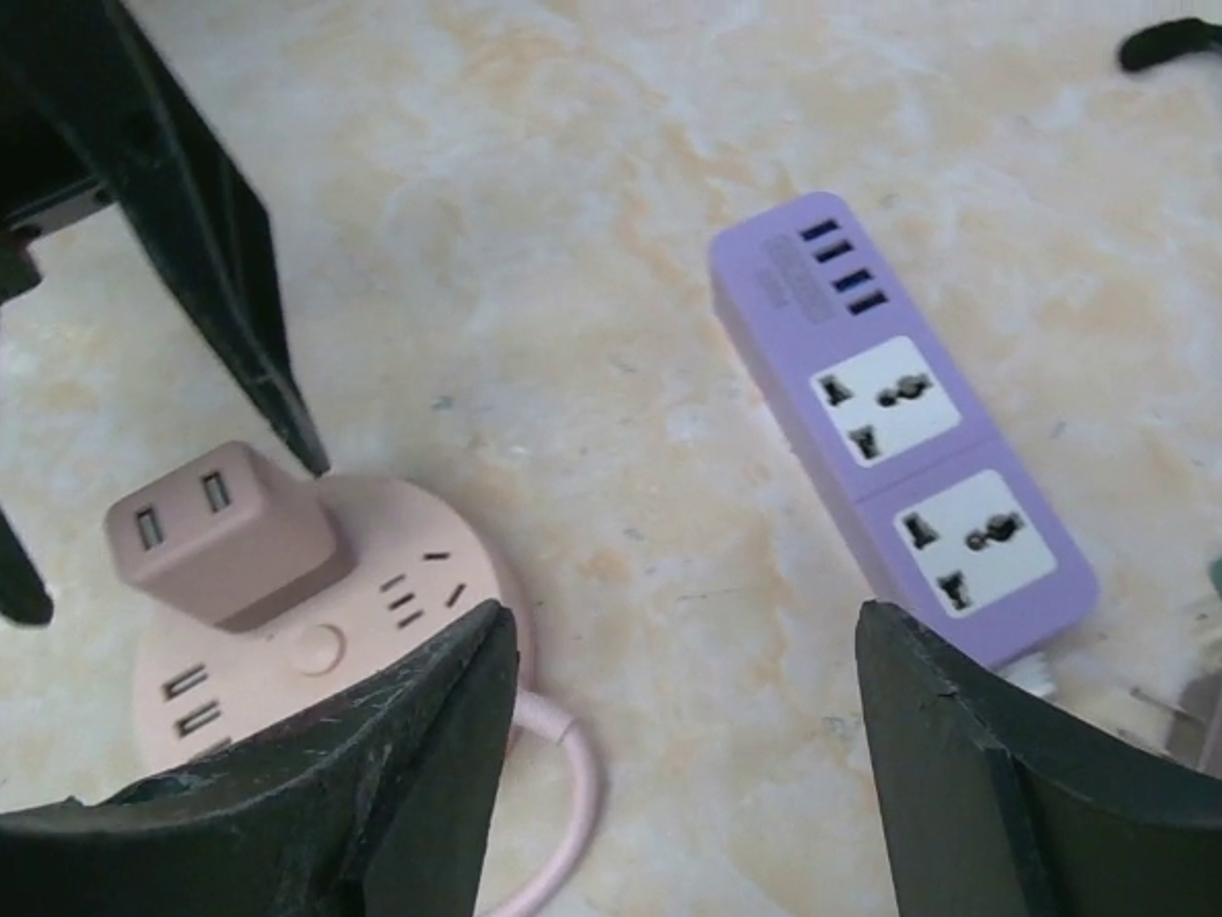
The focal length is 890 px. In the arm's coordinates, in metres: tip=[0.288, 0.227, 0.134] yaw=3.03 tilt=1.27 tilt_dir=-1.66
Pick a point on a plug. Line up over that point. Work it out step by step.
Plug: pixel (225, 545)
Spot straight below the gripper: (719, 734)
Error right in the picture: about -0.118 m
Error up in the picture: about 0.035 m
Picture right, in the arm's axes = (cos(yaw), sin(yaw)) = (cos(3.03), sin(3.03)) = (-0.994, 0.111)
Picture up, in the arm's axes = (-sin(yaw), cos(yaw)) = (-0.111, -0.994)
Move = error right * picture right + error up * picture up = -0.118 * (-0.994, 0.111) + 0.035 * (-0.111, -0.994) = (0.113, -0.048) m
New position = tip + move = (0.288, 0.227) + (0.113, -0.048) = (0.401, 0.179) m
Length of the move = sqrt(0.113^2 + (-0.048)^2) = 0.123 m
Lined up already (within 0.02 m)? 0.123 >= 0.02, so no
